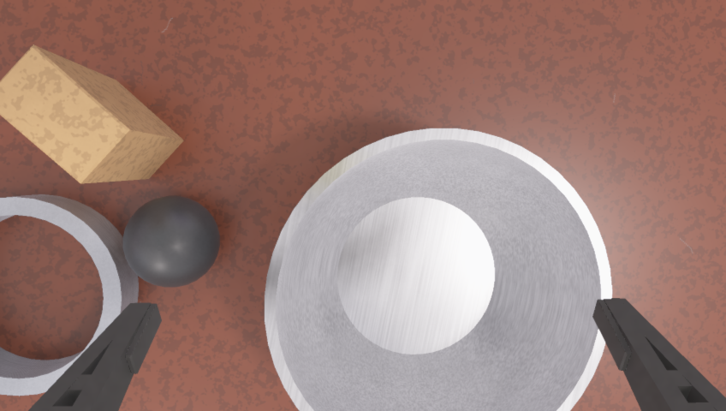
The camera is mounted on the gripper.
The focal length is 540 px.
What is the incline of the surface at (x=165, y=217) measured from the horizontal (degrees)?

37 degrees

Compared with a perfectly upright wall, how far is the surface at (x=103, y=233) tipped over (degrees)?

0 degrees

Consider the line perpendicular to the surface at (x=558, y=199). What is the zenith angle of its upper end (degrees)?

86 degrees

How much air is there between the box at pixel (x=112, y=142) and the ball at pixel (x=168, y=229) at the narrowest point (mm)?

12 millimetres

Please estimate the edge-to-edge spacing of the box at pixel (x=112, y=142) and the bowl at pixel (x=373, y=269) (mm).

65 millimetres

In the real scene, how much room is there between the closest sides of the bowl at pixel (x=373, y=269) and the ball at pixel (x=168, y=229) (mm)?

33 millimetres

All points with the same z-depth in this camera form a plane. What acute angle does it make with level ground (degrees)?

6 degrees

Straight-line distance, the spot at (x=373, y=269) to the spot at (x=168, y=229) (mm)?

104 millimetres

